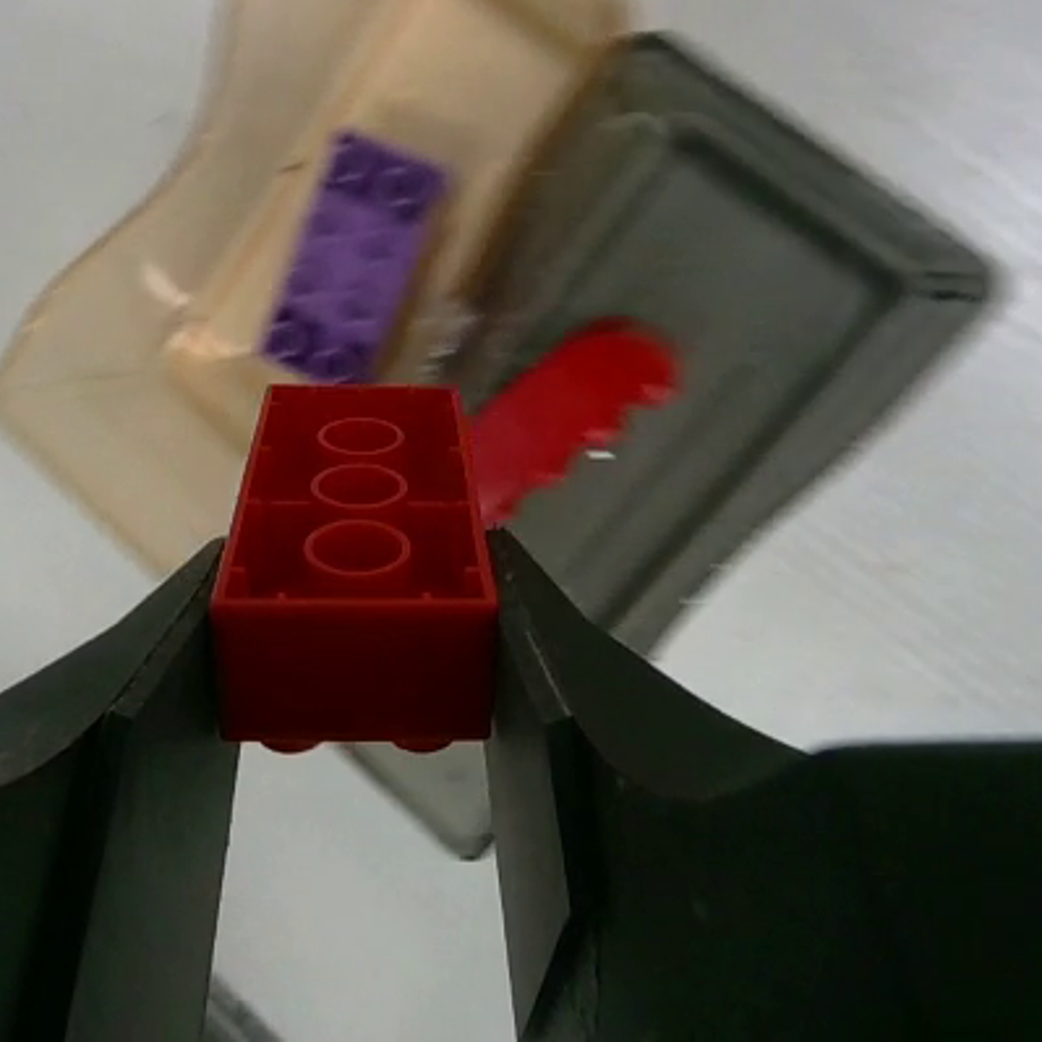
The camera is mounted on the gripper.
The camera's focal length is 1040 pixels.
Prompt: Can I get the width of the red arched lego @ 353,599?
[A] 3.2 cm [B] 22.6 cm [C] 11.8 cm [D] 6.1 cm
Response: [A] 3.2 cm

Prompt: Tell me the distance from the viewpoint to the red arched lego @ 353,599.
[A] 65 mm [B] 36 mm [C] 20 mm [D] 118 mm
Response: [D] 118 mm

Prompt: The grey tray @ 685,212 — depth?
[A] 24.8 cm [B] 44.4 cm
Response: [A] 24.8 cm

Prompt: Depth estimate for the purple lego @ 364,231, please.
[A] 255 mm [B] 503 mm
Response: [A] 255 mm

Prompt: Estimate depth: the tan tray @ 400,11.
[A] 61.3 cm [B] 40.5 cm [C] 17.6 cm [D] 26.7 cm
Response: [D] 26.7 cm

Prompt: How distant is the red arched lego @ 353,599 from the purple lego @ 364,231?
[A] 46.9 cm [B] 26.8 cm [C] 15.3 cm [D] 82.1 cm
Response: [C] 15.3 cm

